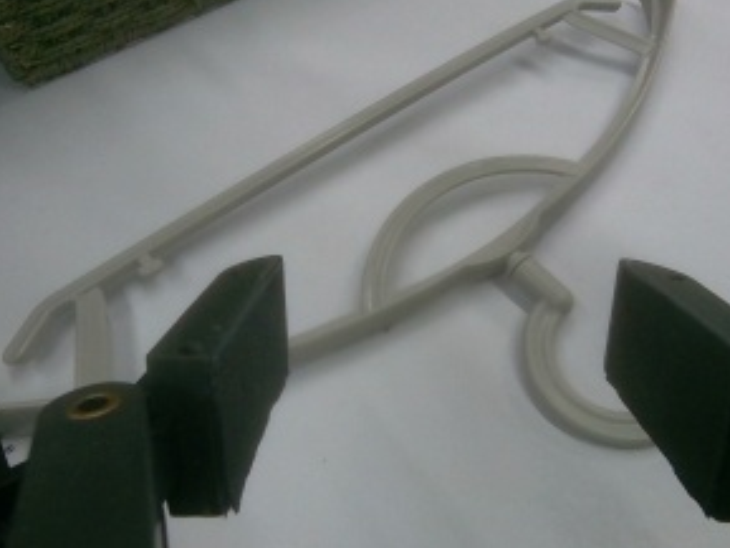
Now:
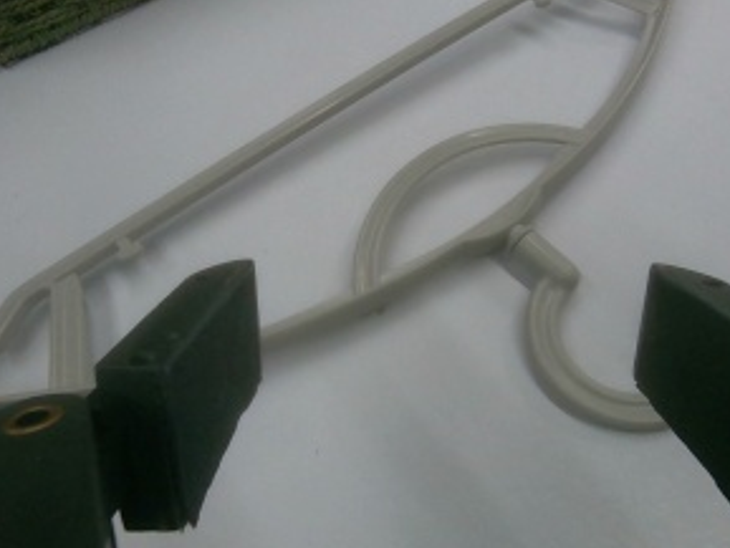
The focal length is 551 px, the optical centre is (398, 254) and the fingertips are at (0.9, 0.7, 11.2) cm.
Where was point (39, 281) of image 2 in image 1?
[65, 293]
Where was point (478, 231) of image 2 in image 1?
[480, 255]
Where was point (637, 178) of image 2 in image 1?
[629, 209]
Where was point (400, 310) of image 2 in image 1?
[405, 329]
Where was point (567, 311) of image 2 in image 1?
[561, 334]
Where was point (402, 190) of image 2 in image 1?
[408, 216]
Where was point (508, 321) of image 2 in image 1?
[506, 343]
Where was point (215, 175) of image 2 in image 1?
[233, 197]
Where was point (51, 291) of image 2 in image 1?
[76, 303]
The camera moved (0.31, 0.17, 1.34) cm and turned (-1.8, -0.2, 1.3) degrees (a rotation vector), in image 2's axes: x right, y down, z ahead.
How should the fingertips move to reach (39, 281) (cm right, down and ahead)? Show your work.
In image 1: (65, 293)
Lens distortion: small
Without the rotation = (65, 293) rotated by (1.8, 0.2, -1.3) degrees = (69, 283)
Parallax in x = 69 - 39 = 30 px
Pixels from centre = 69 - 398 = -329 px
Depth = (focal length * move right - pixels from centre * move ahead) / parallax = (551 * 0.31 - (-329) * 1.34) / 30 = (170.81 - (-440.86)) / 30 = 611.67 / 30 = 20.4 cm
Right of the camera = (x - centre x) * depth / focal length = (39 - 398) * 20.4 / 551 = -13.3 cm
Down from the camera = (y - centre y) * depth / focal length = (281 - 254) * 20.4 / 551 = 1.0 cm
Offset = (right, down, depth) - fingertips = (-13.3, 1.0, 20.4) - (0.9, 0.7, 11.2) = (-14.2, 0.3, 9.2) cm
Between the fingers? no
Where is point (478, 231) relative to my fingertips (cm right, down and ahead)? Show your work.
In image 1: (480, 255)
Lens distortion: small
Without the rotation = (480, 255) rotated by (1.8, 0.2, -1.3) degrees = (482, 236)
Parallax in y = 236 - 231 = 5 px, too small to triangulate
Depth ≈ 20.7 cm
Right of the camera = (x - centre x) * depth / focal length = (478 - 398) * 20.7 / 551 = 3.0 cm
Down from the camera = (y - centre y) * depth / focal length = (231 - 254) * 20.7 / 551 = -0.9 cm
Offset = (right, down, depth) - fingertips = (3.0, -0.9, 20.7) - (0.9, 0.7, 11.2) = (2.1, -1.6, 9.5) cm
Between the fingers? no
